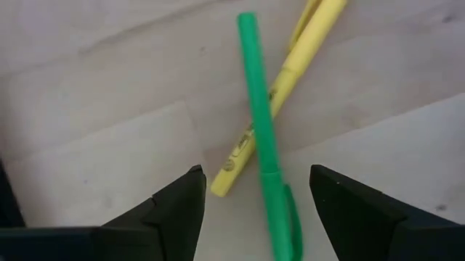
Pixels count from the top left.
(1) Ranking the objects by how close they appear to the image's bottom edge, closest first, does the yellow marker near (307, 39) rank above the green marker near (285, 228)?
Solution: no
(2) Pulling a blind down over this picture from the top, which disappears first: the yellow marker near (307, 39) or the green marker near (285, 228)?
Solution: the yellow marker
